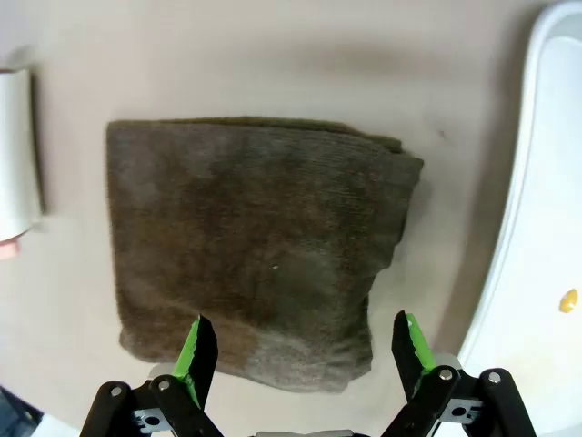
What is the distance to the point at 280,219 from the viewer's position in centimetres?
15.8

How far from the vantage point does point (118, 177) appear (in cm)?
16.9

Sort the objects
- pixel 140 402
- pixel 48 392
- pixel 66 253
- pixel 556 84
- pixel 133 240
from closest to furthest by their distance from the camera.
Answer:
pixel 140 402 < pixel 556 84 < pixel 133 240 < pixel 66 253 < pixel 48 392

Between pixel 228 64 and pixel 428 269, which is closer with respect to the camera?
pixel 228 64

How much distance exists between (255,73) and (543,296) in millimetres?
210

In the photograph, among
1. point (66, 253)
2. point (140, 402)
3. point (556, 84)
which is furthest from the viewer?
point (66, 253)

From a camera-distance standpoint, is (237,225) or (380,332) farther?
(380,332)

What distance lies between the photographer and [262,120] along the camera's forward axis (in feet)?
0.506

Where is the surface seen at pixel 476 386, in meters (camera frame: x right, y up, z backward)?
(0.056, -0.049, -0.082)

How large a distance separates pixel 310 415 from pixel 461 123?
22.2 centimetres

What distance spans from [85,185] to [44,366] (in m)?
0.258

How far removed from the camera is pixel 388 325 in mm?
185

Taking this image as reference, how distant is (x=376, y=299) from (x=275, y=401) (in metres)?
0.117

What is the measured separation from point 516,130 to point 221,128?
5.73 inches

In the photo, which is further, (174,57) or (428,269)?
(428,269)

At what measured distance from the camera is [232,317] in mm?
178

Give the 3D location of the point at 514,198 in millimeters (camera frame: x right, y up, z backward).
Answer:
(96, 12, -121)

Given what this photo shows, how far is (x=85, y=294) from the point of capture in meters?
0.218

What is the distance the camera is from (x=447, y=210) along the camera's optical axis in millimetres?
156

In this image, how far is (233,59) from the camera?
146 mm

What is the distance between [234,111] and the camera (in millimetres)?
155

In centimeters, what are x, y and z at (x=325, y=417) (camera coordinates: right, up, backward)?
(2.6, -14.6, -22.5)

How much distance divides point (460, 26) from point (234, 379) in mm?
257
